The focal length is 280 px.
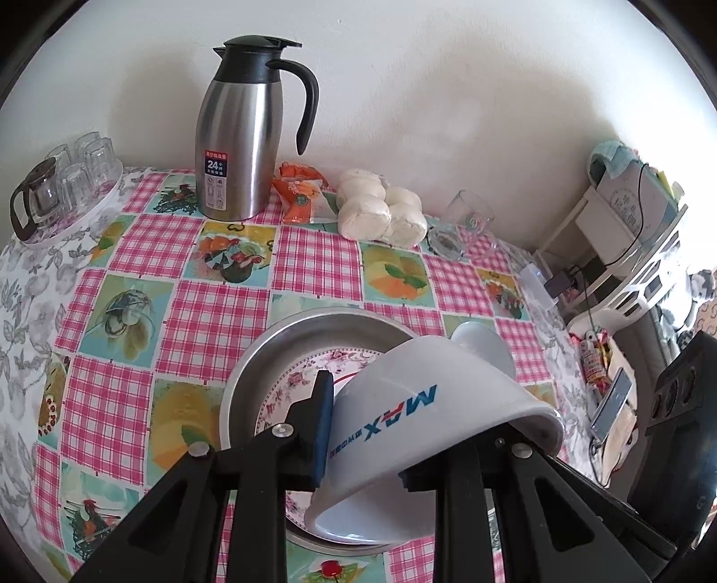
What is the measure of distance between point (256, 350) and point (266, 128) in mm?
283

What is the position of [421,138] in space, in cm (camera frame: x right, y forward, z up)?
(12.6, 45.8, 33.4)

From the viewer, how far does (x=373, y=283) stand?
0.40 m

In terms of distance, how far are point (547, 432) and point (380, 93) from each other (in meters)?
0.52

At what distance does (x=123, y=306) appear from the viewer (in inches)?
9.82

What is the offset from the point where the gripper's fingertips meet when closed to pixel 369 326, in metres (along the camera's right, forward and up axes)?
(0.013, 0.159, 0.016)

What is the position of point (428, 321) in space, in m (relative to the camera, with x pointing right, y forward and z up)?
(0.103, 0.393, -0.020)

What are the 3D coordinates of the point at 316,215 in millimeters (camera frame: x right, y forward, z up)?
(-64, 411, 146)

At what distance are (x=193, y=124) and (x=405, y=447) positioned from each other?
582mm

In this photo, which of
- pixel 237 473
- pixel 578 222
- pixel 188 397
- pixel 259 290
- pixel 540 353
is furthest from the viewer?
pixel 578 222

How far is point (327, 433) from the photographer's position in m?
0.09

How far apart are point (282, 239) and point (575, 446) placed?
2.096 ft

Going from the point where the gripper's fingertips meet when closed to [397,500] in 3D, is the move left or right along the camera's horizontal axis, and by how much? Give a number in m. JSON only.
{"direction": "right", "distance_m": 0.022}

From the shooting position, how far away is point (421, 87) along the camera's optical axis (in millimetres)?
366

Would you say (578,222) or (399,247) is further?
(578,222)

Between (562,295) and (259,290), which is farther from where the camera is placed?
(562,295)

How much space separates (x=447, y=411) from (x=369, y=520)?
95 mm

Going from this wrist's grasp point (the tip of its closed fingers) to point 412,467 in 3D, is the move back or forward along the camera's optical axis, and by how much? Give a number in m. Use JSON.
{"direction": "back", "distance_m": 0.060}

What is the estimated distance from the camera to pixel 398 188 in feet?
1.45

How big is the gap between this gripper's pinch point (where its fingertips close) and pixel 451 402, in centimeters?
6.2

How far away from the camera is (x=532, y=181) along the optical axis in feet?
1.74

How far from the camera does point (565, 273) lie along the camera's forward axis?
0.48 m

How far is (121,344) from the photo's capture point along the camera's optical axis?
0.23 metres

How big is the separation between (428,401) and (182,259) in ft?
1.17

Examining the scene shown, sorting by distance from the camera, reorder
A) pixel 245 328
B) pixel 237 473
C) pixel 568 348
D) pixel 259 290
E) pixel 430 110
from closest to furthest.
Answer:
pixel 237 473 < pixel 245 328 < pixel 259 290 < pixel 430 110 < pixel 568 348

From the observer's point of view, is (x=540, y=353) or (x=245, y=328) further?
(x=540, y=353)

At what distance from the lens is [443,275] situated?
45.9cm
